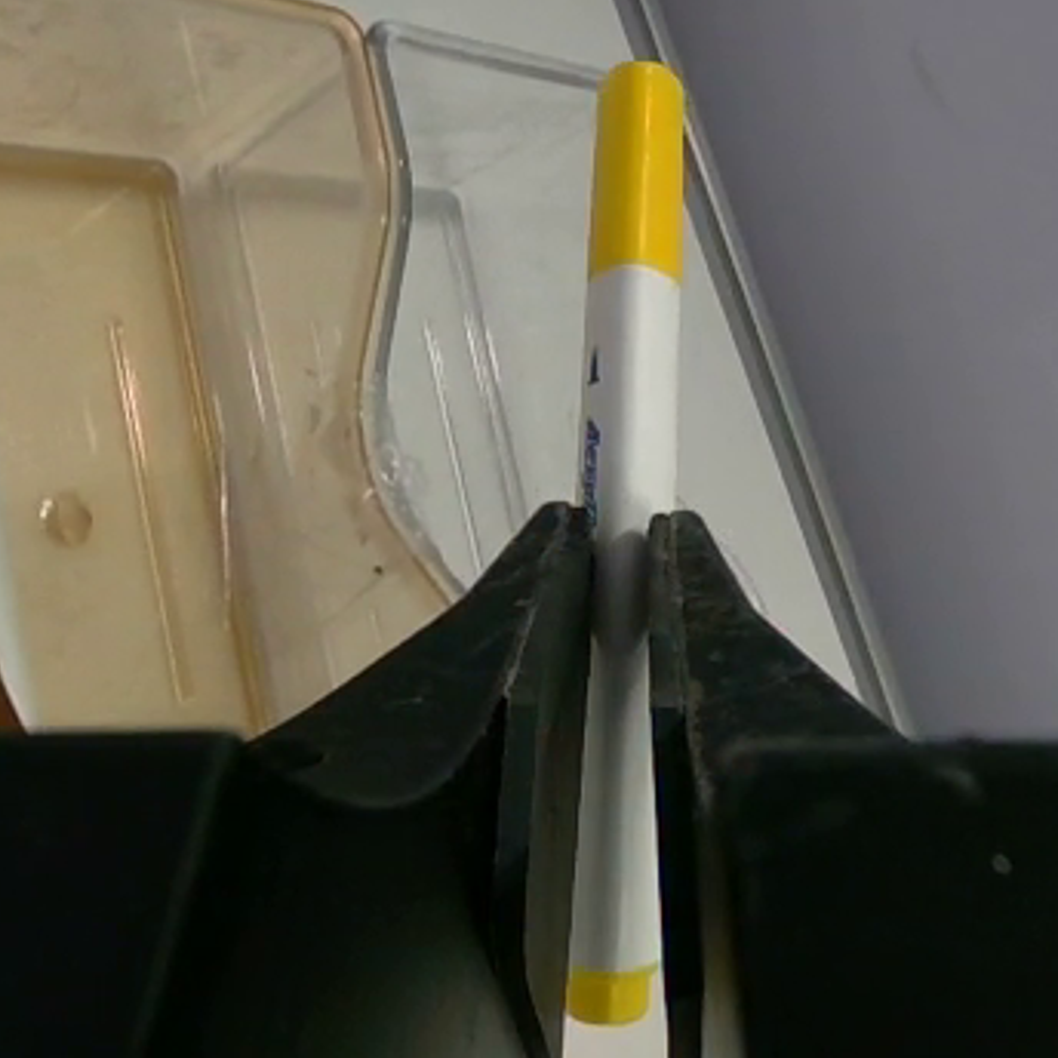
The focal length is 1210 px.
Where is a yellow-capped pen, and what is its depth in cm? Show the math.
Location: (628, 465)
Opposite edges: (608, 1023), (642, 64)
Size in the image = sqrt((642 - 608)^2 + (1023 - 64)^2) = 960 px
Physical size: about 11.4 cm
Depth = focal length * physical size / size in the image = 1210 * 11.4 / 960 = 14.4 cm
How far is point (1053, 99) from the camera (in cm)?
39.6
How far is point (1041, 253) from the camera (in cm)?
41.0
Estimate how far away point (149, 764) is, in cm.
3.4
